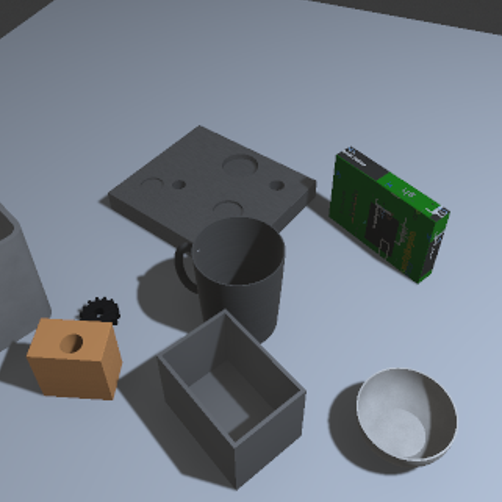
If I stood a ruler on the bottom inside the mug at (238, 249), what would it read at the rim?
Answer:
4in
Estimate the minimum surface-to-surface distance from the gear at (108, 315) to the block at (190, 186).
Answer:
4in
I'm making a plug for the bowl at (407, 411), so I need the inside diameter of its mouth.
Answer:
4in
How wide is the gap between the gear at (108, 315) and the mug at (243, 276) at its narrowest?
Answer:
3in
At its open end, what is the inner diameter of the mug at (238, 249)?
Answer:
4in
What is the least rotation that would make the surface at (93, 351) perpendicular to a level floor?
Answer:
89°
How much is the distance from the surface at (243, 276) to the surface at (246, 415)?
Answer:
7in
